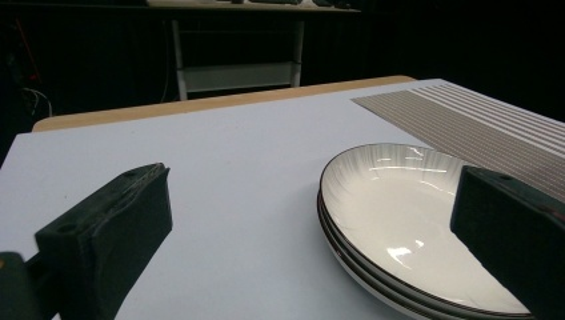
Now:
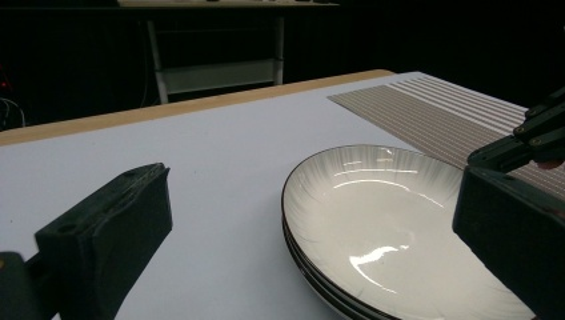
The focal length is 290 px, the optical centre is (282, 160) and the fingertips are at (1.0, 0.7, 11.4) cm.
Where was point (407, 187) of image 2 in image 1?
[435, 185]
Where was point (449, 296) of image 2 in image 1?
[480, 284]
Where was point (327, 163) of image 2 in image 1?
[358, 159]
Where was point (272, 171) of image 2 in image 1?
[302, 164]
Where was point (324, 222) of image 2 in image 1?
[357, 212]
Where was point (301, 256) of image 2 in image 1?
[341, 237]
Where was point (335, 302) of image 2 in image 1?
[370, 280]
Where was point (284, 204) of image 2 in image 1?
[322, 193]
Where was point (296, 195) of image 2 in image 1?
[331, 186]
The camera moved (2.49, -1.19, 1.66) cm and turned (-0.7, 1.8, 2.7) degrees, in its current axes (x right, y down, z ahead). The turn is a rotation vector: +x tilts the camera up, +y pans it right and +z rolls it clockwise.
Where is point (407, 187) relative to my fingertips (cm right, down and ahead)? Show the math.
Match in image 1: (435, 185)
Lens distortion: small, but the point shifts too little to triangulate reliably
Estimated depth: about 28.2 cm
Right of the camera = (x - centre x) * depth / focal length = (407 - 282) * 28.2 / 290 = 12.2 cm
Down from the camera = (y - centre y) * depth / focal length = (187 - 160) * 28.2 / 290 = 2.6 cm
Offset = (right, down, depth) - fingertips = (12.2, 2.6, 28.2) - (1.0, 0.7, 11.4) = (11.2, 1.9, 16.8) cm
Between the fingers? no
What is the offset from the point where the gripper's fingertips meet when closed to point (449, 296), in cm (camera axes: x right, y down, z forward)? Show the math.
Match in image 1: (480, 284)
Lens distortion: small
Without the rotation = (480, 284) rotated by (0.7, -1.8, -2.7) degrees = (471, 268)
Shift in y = 268 - 296 = -28 px
Pixels from centre = 268 - 160 = 108 px
Depth = (focal length * move down - pixels from centre * move ahead) / shift = (290 * (-1.19) - 108 * 1.66) / (-28) = (-345.1 - 179.28) / (-28) = -524.38 / (-28) = 18.7 cm
Right of the camera: about 10.9 cm
Down from the camera: about 8.9 cm
Offset = (right, down, depth) - fingertips = (10.9, 8.9, 18.7) - (1.0, 0.7, 11.4) = (9.9, 8.2, 7.3) cm
Between the fingers? no
